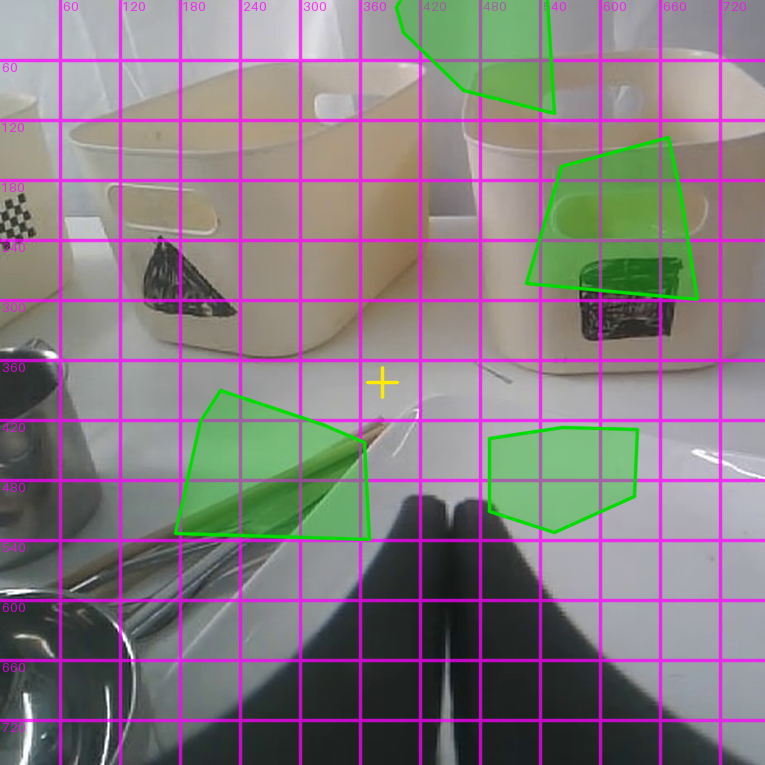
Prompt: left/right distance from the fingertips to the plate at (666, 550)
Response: Looks like 94 mm to the right.

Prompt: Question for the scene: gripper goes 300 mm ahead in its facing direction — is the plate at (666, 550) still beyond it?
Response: no

